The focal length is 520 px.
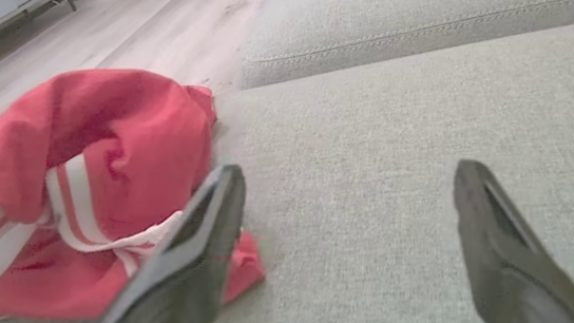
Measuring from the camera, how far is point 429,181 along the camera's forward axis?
23.9 centimetres

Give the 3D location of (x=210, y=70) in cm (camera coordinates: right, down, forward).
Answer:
(-22.7, -27.5, 159.0)

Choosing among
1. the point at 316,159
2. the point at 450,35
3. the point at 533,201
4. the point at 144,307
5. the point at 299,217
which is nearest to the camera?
the point at 144,307

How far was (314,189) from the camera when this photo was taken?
0.263 m

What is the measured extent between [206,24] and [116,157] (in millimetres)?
1862

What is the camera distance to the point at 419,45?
534 millimetres

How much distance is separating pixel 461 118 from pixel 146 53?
179.2cm

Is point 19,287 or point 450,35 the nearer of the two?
point 19,287

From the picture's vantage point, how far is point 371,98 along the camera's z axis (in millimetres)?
332

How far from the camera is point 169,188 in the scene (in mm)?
231

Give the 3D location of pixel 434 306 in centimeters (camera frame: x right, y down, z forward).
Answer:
(5.3, 5.3, 18.6)

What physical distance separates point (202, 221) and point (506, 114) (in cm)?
21.9

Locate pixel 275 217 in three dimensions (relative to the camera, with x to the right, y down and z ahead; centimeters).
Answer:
(-0.5, 2.7, 25.4)

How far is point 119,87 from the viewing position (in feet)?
0.745

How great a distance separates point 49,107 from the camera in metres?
0.217

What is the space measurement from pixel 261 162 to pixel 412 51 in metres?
0.304

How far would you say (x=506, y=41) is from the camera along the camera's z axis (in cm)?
34.7

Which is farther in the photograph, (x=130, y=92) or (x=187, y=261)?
(x=130, y=92)

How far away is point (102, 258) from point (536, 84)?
23.9cm

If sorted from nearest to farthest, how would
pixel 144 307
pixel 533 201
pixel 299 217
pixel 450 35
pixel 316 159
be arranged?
1. pixel 144 307
2. pixel 533 201
3. pixel 299 217
4. pixel 316 159
5. pixel 450 35

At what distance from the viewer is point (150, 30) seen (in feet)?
7.176

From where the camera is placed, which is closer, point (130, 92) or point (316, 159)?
point (130, 92)

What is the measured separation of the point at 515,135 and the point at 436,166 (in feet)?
0.142
